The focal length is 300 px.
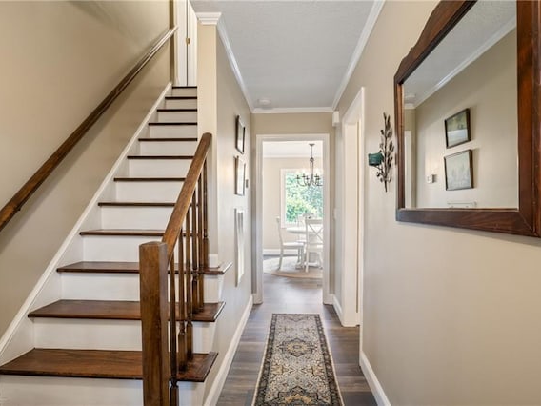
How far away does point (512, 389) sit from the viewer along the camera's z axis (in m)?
0.77

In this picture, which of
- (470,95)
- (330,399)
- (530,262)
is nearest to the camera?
(530,262)

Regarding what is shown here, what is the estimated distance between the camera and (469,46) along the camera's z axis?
0.94 meters

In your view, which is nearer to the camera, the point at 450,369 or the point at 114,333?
the point at 450,369

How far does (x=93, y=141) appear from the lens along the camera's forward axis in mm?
2145

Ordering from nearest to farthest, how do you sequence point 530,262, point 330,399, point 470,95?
point 530,262
point 470,95
point 330,399

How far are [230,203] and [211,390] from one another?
4.21 ft

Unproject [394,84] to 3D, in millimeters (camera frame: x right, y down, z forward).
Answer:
(640, -611, 1553)

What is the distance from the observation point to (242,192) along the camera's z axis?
9.79 feet

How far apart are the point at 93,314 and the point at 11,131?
97 centimetres

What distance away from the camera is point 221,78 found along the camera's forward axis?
209cm

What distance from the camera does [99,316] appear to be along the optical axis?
154 centimetres

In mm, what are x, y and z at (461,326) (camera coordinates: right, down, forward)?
(631, 407, 996)

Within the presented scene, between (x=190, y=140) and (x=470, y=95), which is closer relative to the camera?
(x=470, y=95)

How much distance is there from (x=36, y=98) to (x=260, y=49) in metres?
1.47

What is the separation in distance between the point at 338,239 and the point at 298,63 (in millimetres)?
1923

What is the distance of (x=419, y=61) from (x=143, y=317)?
1.46m

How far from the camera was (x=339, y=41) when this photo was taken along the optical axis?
7.12 feet

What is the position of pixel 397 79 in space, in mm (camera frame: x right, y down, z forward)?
(634, -615, 1504)

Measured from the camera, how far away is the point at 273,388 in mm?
2053

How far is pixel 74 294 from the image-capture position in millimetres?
1792

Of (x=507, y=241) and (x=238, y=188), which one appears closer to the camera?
(x=507, y=241)

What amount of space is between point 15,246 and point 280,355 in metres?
1.96
